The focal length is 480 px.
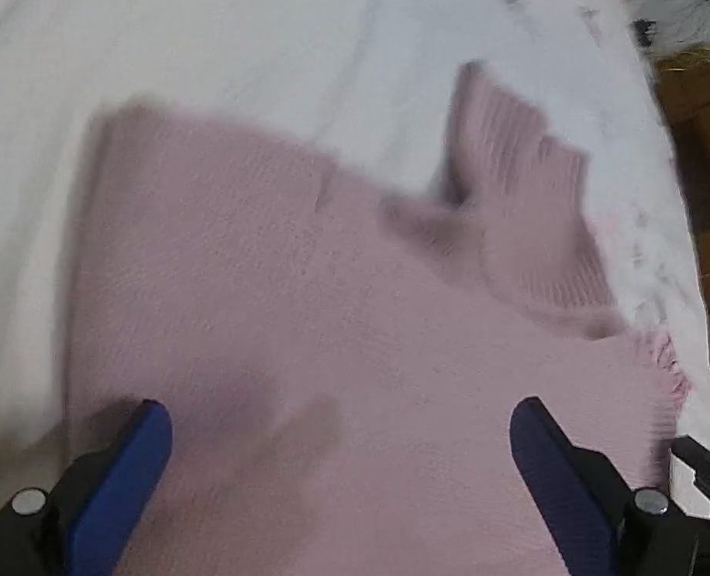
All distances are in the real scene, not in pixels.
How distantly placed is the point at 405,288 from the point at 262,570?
4.76 inches

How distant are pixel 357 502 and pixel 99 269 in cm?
10.9

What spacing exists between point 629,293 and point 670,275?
18.2 centimetres

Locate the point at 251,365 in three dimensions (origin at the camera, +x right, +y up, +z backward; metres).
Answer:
(-0.030, -0.023, -0.136)

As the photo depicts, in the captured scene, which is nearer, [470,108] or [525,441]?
[525,441]

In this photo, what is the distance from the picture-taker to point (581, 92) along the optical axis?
17.20 inches

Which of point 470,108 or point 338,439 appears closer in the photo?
point 338,439

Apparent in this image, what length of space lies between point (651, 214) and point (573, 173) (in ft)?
0.744

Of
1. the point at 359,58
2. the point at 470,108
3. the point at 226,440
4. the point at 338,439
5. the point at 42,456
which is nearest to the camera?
the point at 42,456

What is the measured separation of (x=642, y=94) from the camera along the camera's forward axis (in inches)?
27.36

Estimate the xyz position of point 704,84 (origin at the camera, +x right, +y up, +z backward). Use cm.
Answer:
(153.5, 87.8, -152.0)

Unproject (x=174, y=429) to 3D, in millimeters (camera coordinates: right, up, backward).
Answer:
(-47, -37, -114)

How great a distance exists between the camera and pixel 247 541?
0.119 metres

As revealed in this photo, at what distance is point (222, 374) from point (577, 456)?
9.4 centimetres

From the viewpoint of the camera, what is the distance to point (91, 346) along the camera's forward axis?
10.4 centimetres

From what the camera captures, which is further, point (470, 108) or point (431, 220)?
point (470, 108)

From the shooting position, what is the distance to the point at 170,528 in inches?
4.18

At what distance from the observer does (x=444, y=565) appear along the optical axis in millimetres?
168

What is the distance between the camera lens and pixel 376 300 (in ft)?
0.591

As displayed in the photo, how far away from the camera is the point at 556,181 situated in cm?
32.8

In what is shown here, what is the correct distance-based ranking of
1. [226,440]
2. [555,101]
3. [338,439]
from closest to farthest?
1. [226,440]
2. [338,439]
3. [555,101]

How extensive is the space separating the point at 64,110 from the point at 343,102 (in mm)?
122

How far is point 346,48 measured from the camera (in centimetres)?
20.9
